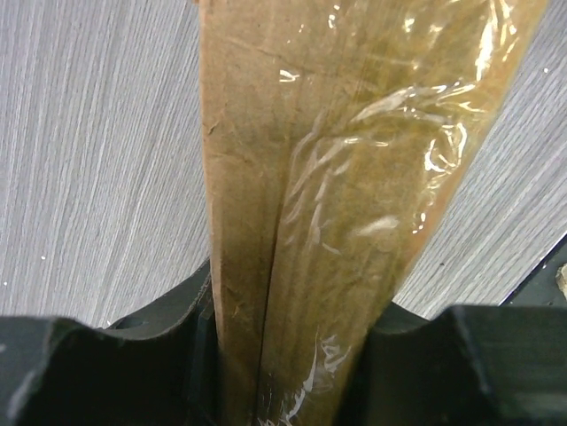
**Question:** Give me the depth of point (x=97, y=108). Measure in cm. Tell me briefly.
**Answer:** Looks like 22.1 centimetres.

**Question:** What's the camera-distance offset of point (x=71, y=209) beyond point (x=429, y=207) (cm)? Tell me briefly.
**Answer:** Point (x=71, y=209) sits 18.7 centimetres further back.

**Question:** what depth is point (x=188, y=386) at
Measure in cm. Tell me briefly.
**Answer:** Approximately 7.0 centimetres.

**Question:** What distance separates point (x=121, y=35) from the camera (cm)? Tell me briefly.
**Answer:** Depth: 20.3 centimetres.

